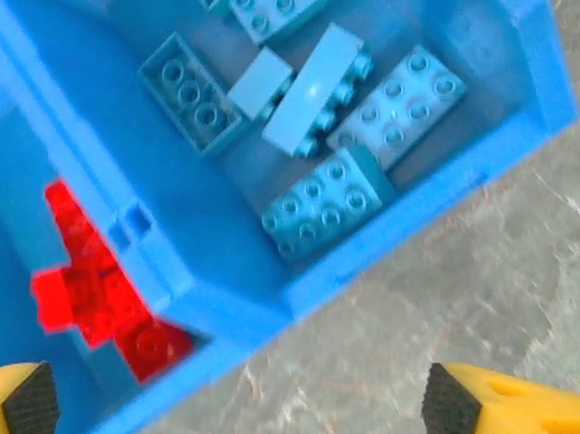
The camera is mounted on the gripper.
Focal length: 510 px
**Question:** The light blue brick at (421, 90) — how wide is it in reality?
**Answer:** Around 3.2 centimetres, I'd say.

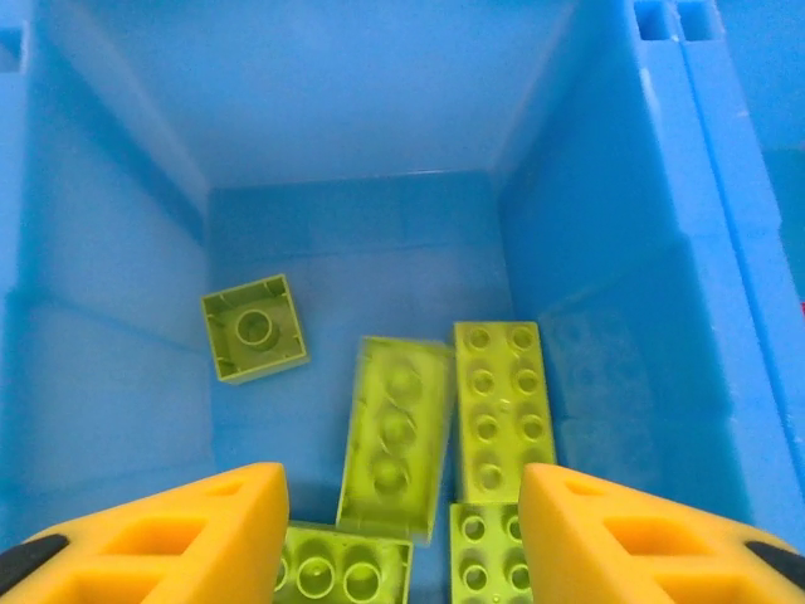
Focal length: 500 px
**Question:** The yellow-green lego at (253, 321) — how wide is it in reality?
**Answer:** Around 3.2 centimetres, I'd say.

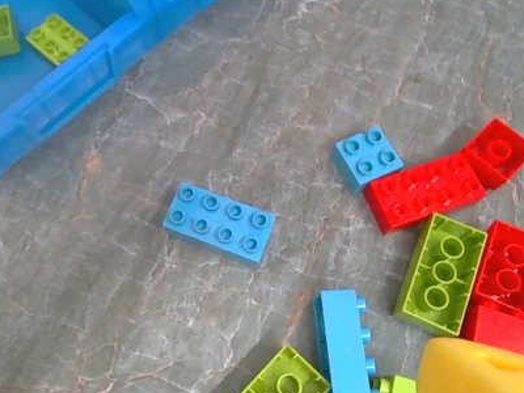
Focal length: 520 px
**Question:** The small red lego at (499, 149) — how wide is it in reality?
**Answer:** Around 3.7 centimetres, I'd say.

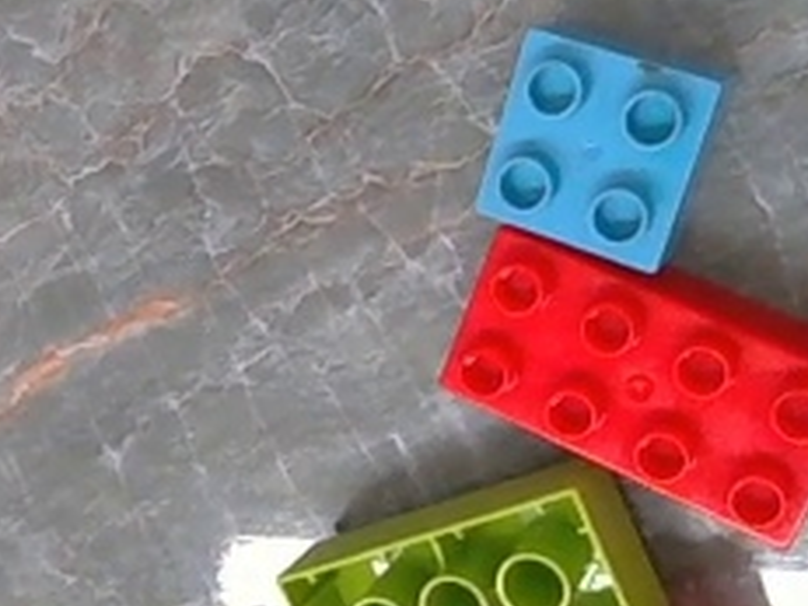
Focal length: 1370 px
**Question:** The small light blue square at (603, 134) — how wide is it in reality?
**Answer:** Around 3.1 centimetres, I'd say.

